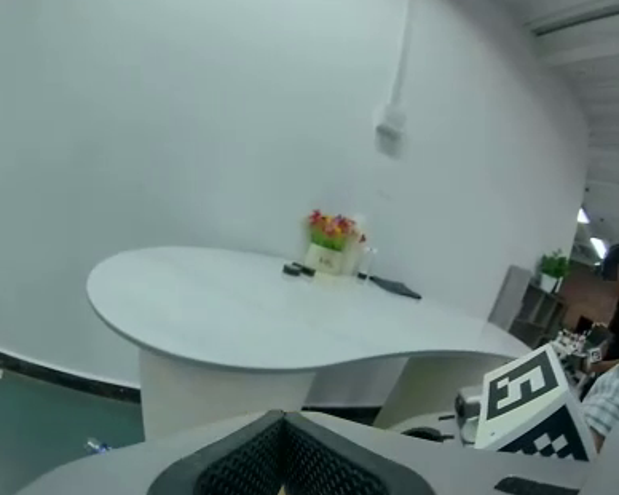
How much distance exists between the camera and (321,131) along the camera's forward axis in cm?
80.1

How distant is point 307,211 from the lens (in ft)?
2.70

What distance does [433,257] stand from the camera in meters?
1.00

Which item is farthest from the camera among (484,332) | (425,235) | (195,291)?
(425,235)

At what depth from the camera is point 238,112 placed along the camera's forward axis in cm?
71.7

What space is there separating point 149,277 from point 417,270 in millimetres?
959

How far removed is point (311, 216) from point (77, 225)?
796 mm

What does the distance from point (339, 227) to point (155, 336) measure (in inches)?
23.89

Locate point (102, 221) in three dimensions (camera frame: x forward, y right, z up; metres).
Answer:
(0.631, -0.665, 0.116)

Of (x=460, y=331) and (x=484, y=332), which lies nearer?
(x=460, y=331)

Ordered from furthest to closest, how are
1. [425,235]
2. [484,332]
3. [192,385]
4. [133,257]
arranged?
[425,235]
[484,332]
[133,257]
[192,385]

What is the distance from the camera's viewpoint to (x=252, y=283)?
47.0cm

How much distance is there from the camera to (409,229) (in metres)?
0.94

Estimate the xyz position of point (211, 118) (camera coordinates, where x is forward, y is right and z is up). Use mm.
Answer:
(696, -292, 414)

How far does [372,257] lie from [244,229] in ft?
1.48

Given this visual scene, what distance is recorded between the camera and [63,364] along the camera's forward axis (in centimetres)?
61.5

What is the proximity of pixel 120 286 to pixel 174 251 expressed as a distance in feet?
0.93

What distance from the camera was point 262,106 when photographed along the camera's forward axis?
0.73 metres

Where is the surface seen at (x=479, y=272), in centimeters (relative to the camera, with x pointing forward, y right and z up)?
(110.2, 85.0, -9.3)

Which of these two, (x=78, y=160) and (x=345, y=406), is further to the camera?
(x=345, y=406)

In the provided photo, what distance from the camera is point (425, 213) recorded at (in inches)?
37.62

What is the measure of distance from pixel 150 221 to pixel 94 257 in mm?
248

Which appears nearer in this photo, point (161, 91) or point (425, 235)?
point (161, 91)
